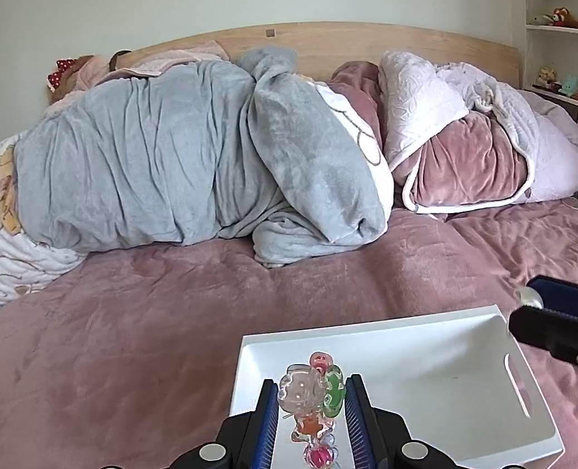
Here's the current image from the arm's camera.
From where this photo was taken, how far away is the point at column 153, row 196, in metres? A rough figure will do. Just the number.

0.70

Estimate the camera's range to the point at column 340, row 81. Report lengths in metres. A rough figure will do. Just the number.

0.81

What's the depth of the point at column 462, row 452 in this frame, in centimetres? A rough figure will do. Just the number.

28

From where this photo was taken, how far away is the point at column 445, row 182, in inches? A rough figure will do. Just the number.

29

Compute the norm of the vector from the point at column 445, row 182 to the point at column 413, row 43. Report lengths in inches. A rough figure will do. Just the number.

29

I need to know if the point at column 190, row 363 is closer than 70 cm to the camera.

Yes

